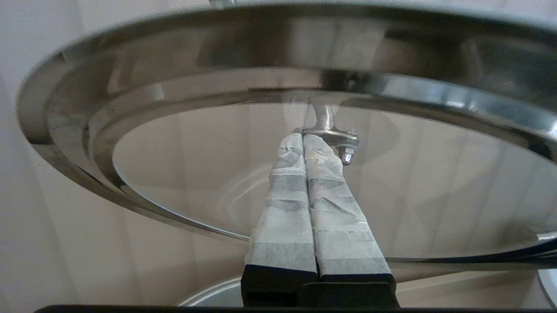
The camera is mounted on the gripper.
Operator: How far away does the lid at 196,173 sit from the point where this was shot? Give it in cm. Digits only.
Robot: 31.6
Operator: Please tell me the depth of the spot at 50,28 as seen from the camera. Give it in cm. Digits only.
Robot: 24.0
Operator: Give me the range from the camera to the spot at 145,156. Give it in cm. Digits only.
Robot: 29.7
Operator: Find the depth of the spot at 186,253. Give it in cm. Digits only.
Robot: 35.4
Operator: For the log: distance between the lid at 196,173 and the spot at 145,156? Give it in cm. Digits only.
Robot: 5.5
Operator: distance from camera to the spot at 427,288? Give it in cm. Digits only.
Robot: 45.0
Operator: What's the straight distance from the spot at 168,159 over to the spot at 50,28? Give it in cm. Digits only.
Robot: 14.9
